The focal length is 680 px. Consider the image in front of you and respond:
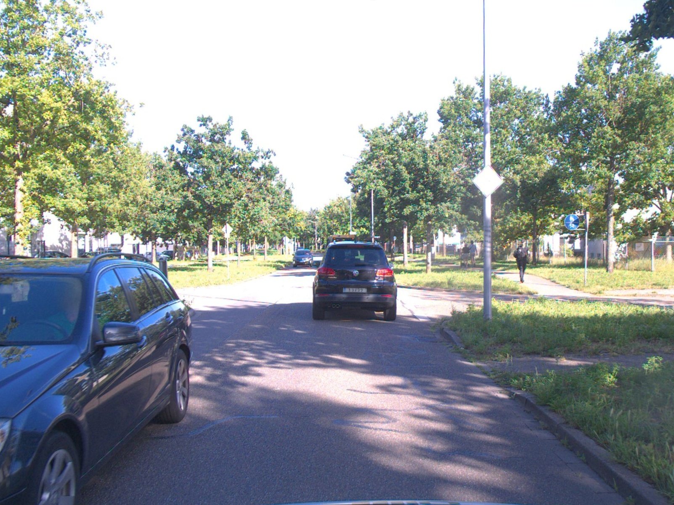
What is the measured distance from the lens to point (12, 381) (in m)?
3.65

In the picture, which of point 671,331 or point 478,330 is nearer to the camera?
point 671,331

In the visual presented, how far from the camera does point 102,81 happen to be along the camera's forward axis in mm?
15721

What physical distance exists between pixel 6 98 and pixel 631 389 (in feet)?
54.2

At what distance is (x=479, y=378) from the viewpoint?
323 inches

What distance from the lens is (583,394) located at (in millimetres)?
6333

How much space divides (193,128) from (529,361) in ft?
117

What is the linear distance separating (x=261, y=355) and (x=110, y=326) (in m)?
5.17

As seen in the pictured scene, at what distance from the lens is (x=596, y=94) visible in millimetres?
27806

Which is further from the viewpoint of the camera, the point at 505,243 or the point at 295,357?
the point at 505,243

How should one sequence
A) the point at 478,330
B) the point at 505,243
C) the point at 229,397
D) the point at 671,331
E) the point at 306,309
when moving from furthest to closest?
the point at 505,243 > the point at 306,309 > the point at 478,330 > the point at 671,331 > the point at 229,397

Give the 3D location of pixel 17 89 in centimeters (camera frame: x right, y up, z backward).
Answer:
(-665, 325, -1450)

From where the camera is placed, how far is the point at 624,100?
28.8 metres

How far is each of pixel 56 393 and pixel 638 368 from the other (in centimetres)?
580

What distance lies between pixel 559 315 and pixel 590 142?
17152mm

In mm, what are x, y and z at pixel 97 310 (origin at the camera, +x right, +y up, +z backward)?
(-1978, -456, -5726)

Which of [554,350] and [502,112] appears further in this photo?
[502,112]

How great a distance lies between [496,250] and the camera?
214ft

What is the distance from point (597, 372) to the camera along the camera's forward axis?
7.50 metres

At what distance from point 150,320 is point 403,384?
3.74m

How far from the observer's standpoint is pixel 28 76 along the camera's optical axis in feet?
53.3

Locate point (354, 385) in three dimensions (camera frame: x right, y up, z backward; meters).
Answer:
(0.20, -1.44, -7.75)

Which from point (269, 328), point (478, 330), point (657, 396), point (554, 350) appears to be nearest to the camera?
point (657, 396)
